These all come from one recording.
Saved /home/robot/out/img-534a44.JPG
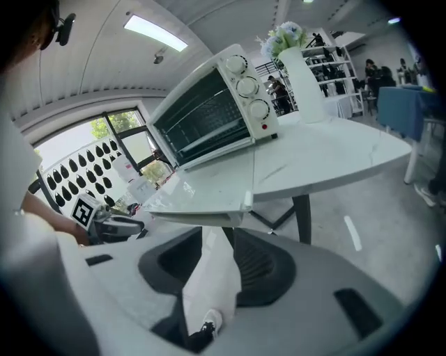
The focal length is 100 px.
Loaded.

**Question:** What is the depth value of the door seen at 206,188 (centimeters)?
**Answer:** 20.5 cm

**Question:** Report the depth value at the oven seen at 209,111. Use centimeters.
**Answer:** 29.4 cm

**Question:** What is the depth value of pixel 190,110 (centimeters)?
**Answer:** 30.7 cm

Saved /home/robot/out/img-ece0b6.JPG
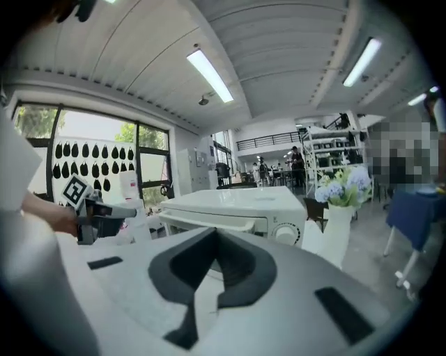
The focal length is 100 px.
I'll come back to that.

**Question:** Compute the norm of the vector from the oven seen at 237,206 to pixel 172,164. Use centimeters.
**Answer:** 295.5 cm

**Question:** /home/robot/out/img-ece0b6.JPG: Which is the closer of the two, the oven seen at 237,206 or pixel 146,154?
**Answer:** The oven seen at 237,206

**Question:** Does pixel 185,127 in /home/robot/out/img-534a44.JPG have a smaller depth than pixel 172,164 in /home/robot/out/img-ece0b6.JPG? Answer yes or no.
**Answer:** Yes

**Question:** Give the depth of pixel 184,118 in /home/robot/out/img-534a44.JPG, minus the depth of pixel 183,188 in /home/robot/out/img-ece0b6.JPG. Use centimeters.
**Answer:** -230.3 cm

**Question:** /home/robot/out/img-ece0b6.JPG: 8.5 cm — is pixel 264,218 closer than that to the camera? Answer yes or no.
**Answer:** No

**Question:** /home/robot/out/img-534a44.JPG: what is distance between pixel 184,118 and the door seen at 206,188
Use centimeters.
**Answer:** 27.6 cm

